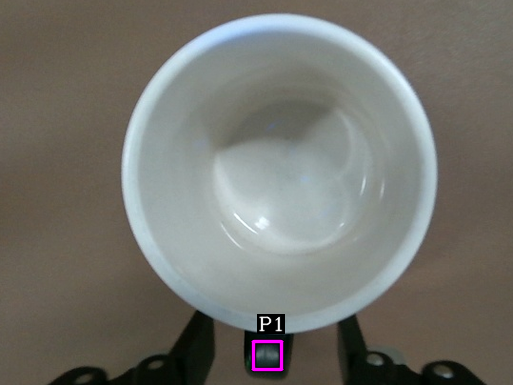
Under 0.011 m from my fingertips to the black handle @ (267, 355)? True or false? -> False.
